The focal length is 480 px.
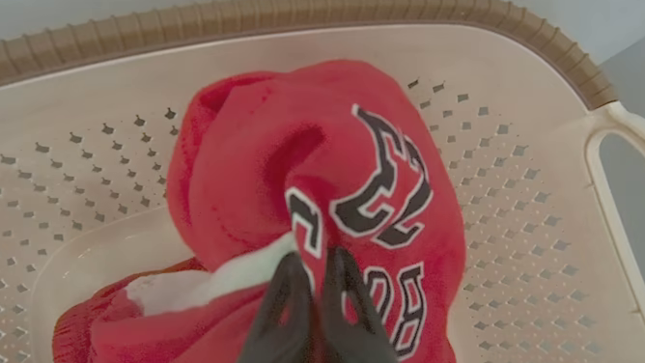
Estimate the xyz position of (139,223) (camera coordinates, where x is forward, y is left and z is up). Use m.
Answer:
(0.242, 0.094, -0.022)

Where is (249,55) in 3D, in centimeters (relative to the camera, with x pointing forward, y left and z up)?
(16.0, 2.5, 4.3)

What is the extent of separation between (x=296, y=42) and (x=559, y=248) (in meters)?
0.147

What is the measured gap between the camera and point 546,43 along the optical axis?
0.173 meters

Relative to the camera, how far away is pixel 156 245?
0.808ft

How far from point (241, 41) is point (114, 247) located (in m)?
0.143

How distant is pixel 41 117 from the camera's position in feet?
0.485

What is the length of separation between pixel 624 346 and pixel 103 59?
21.9cm

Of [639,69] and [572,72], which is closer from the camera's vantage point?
[572,72]

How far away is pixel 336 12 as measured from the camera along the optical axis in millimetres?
160

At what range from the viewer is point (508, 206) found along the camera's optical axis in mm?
229

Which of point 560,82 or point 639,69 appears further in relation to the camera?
point 639,69

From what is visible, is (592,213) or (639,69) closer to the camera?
(592,213)

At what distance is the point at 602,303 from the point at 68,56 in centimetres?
21.8

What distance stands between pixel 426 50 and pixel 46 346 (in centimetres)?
22.3

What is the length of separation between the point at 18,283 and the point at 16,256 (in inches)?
0.67

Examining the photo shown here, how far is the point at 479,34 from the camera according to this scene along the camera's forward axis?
0.573 ft

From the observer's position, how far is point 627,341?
18.5 cm

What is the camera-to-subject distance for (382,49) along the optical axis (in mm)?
178

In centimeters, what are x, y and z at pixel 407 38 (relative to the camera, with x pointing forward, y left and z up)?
(17.5, -3.2, 5.4)

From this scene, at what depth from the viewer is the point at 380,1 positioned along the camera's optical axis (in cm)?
16.3
